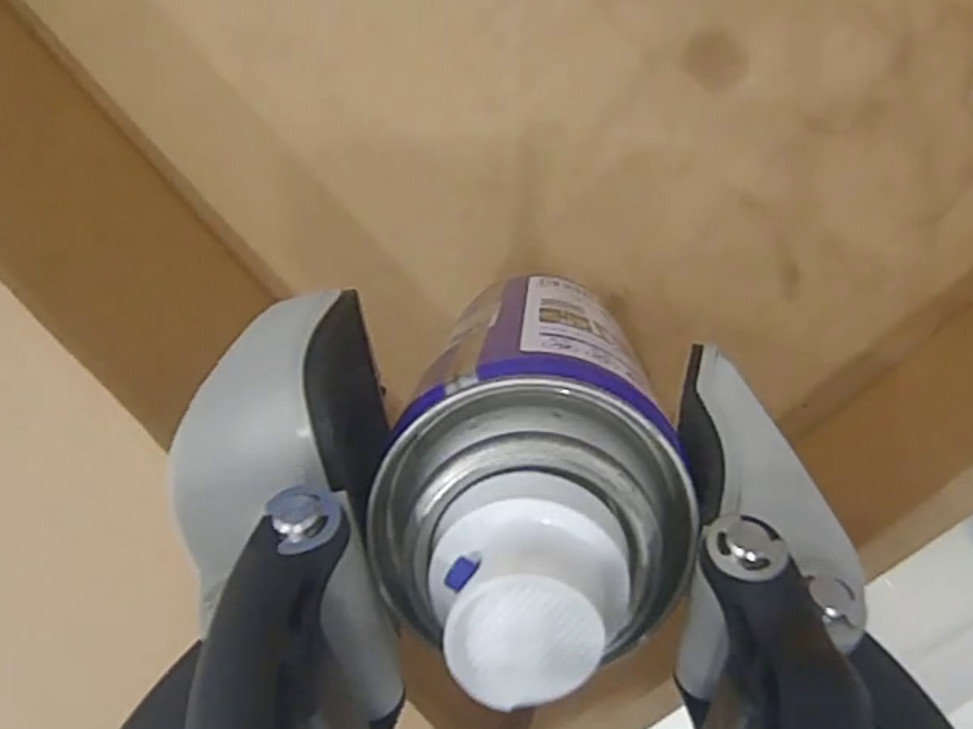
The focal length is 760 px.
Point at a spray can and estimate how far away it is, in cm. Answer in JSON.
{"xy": [533, 506], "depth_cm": 9.2}
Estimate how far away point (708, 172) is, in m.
0.191
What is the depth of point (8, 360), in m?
0.165
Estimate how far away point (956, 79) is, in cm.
17.8
